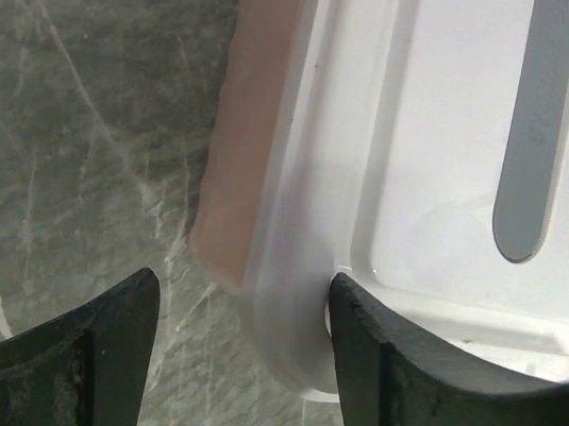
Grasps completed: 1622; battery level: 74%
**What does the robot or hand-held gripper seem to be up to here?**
Gripping or opening a lidded container

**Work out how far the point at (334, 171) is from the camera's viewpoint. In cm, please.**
Approx. 15.4 centimeters

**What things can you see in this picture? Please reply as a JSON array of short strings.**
["container with a white lid and a pinkish-brown side", "grey rounded strip with raised lettering", "two black gripper fingers", "dark green-grey surface with pale streaks"]

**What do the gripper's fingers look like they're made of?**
They look like they're made of black plastic or rubber.

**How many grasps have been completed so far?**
1622 grasps

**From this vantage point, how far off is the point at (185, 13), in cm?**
Approx. 27.8 centimeters

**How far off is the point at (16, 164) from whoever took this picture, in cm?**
Approx. 23.0 centimeters

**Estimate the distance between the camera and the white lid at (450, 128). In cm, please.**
Approx. 17.5 centimeters

